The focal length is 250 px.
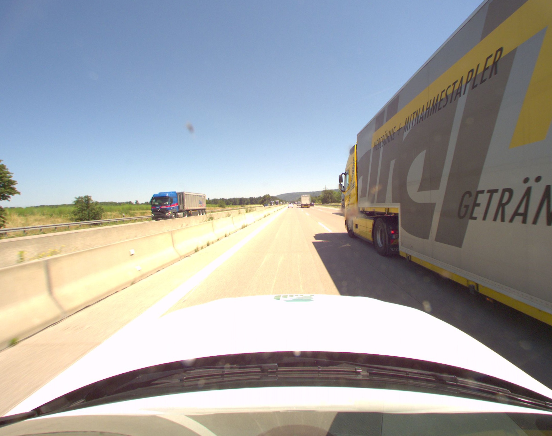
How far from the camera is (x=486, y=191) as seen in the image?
299 centimetres

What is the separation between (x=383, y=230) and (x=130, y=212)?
5353 cm

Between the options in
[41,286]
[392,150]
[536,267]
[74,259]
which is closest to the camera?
[536,267]

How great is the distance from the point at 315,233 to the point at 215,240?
4805 millimetres

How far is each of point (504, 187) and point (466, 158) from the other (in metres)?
0.75

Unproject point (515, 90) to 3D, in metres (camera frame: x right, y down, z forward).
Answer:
(2.64, -1.39, 2.49)

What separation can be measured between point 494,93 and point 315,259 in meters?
4.92

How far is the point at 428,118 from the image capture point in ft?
13.7

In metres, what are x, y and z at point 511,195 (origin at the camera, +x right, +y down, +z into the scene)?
(2.68, -0.25, 2.66)

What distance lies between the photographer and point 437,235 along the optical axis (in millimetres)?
4139

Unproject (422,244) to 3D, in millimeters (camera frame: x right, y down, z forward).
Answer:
(2853, 503, 4713)

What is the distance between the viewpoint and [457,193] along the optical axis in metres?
3.52

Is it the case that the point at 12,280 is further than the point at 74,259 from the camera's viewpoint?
No

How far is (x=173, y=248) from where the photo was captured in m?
7.12

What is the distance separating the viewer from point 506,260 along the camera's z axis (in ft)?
9.10

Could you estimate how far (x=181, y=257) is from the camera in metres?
7.29

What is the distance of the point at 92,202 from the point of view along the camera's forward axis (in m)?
36.1

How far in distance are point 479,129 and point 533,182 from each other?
37.4 inches

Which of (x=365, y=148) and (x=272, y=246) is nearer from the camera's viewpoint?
(x=365, y=148)

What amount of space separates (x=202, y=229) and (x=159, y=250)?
3.05m

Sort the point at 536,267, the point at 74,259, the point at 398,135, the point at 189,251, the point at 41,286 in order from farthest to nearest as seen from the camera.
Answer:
the point at 189,251 > the point at 398,135 > the point at 74,259 > the point at 41,286 > the point at 536,267

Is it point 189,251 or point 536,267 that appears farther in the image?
point 189,251

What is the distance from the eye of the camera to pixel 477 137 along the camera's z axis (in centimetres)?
307
